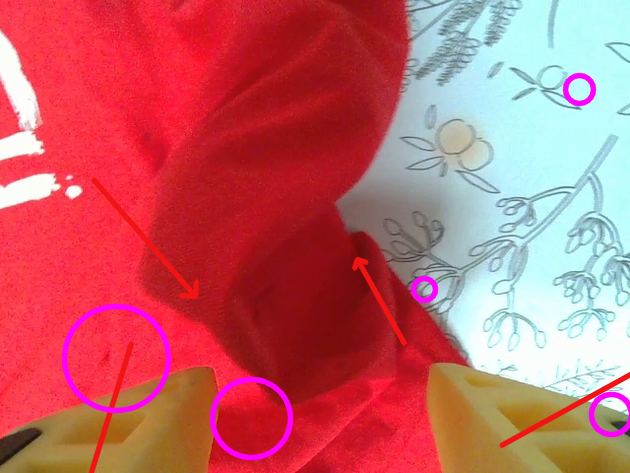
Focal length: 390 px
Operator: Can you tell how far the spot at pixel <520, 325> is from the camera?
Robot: 116 mm
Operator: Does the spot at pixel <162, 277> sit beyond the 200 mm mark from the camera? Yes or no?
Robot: no
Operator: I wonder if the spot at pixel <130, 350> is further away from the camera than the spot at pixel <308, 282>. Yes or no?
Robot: yes
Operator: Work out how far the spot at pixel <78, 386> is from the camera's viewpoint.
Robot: 160 mm
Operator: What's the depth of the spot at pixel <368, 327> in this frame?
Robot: 108 mm
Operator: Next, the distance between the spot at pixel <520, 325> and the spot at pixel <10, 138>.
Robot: 200 mm
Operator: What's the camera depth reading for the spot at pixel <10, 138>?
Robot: 152 mm
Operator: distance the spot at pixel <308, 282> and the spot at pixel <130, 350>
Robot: 79 mm
